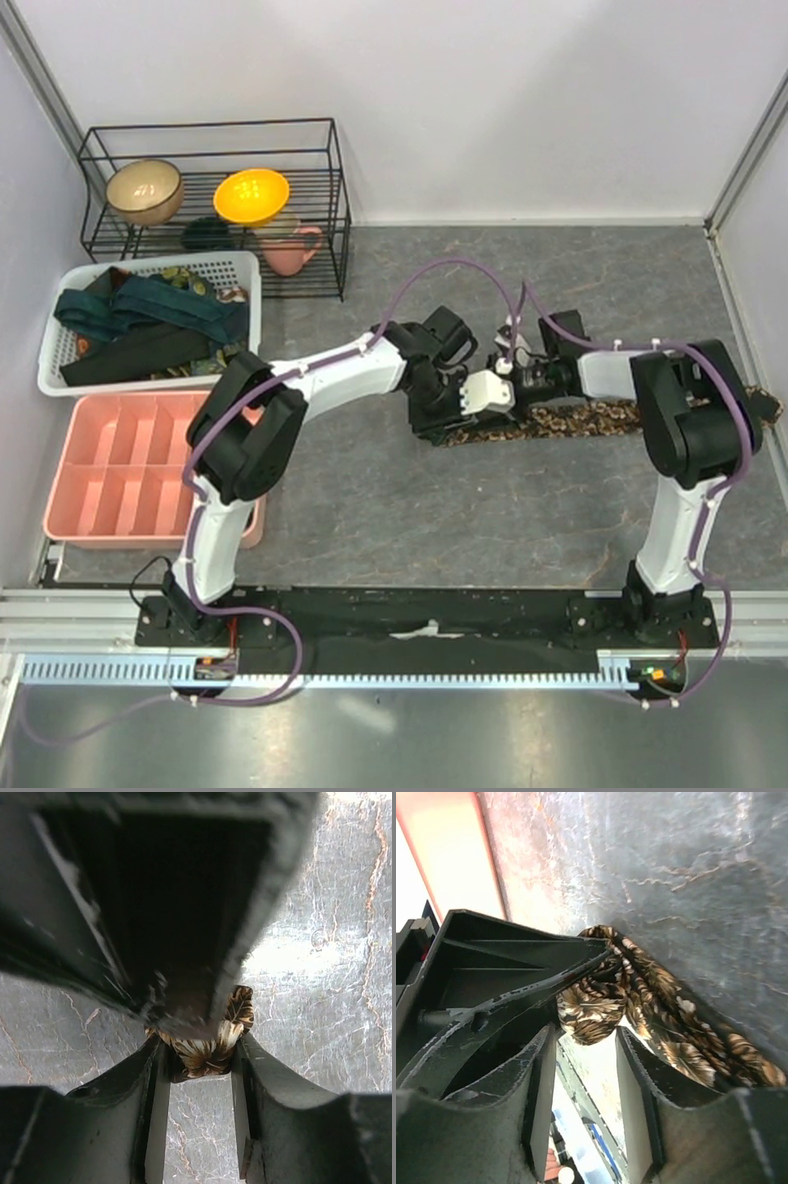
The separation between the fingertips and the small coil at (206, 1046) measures 3.0 cm.
